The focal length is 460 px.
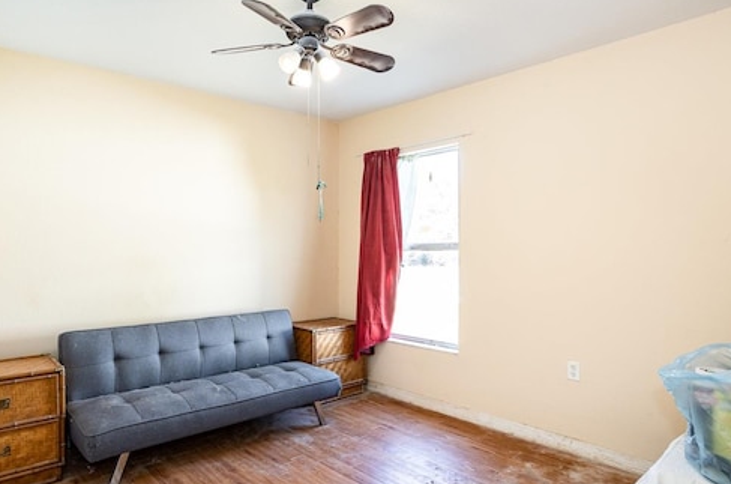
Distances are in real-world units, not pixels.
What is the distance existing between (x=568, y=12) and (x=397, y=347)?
2.71 meters

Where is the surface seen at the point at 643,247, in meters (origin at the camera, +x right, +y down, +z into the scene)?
(1.59, 0.03, 2.79)

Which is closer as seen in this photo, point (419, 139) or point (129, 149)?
point (129, 149)

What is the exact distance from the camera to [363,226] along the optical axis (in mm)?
4114

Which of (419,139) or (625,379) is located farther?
(419,139)

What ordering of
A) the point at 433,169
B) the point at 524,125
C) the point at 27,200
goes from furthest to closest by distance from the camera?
1. the point at 433,169
2. the point at 524,125
3. the point at 27,200

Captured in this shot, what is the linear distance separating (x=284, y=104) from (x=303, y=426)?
2628mm

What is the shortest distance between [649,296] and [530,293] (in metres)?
0.68

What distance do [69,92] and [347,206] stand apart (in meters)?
2.44

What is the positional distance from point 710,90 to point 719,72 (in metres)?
0.09

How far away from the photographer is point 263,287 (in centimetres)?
395

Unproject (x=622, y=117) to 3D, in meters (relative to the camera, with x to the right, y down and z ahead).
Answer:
(1.51, -0.73, 2.87)

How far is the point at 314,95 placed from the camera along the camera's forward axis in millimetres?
3734

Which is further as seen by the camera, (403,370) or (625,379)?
(403,370)

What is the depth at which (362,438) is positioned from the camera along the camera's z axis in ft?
10.3

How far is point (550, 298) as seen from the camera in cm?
315

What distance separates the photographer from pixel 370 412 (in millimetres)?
3650

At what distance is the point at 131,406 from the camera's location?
2487 millimetres

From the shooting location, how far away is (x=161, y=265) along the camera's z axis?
3.30 m

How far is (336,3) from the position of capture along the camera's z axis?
2313mm

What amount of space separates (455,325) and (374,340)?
2.38 ft

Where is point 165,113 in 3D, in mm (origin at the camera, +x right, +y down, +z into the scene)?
(-1502, -962, 3341)

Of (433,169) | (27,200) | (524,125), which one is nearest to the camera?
(27,200)
